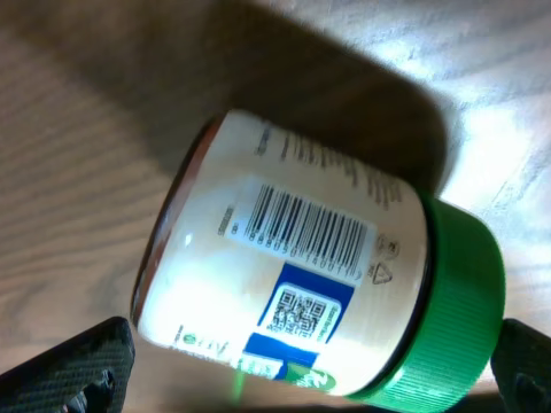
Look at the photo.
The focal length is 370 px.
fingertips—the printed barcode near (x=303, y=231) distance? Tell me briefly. The separation between the fingertips and the printed barcode near (x=303, y=231) measures 3.1 centimeters.
